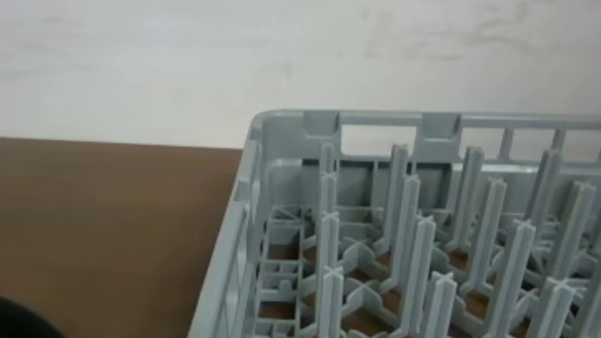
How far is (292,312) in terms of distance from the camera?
14.23 inches

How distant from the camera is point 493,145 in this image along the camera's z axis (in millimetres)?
523

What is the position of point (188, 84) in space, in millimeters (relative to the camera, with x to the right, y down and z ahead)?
(-129, -97, 618)

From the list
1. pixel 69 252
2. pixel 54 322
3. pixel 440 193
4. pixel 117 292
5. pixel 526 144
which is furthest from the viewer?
pixel 526 144

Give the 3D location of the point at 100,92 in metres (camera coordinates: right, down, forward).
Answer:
(-0.239, -0.092, 0.630)

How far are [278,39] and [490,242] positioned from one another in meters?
0.312

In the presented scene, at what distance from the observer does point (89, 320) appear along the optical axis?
1.185 ft

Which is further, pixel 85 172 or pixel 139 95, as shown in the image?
pixel 139 95

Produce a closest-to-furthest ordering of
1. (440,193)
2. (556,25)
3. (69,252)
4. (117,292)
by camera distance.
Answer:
(117,292), (69,252), (440,193), (556,25)

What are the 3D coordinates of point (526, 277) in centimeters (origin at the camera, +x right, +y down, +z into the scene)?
(16.5, 8.1, 41.3)

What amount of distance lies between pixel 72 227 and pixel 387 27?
1.221 feet

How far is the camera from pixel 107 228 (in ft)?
1.558

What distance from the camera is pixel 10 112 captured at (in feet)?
2.138

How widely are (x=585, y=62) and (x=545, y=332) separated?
39.2 cm

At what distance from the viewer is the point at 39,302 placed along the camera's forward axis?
0.377 metres

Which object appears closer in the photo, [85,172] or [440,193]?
[440,193]

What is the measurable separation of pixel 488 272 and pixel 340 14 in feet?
0.991

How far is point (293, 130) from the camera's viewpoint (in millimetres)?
456

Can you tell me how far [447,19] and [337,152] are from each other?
208 mm

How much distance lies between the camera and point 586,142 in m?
0.515

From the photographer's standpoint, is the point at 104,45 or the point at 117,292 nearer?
the point at 117,292

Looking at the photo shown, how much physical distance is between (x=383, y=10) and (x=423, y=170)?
19.1 cm

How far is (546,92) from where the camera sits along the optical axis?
60.0 cm
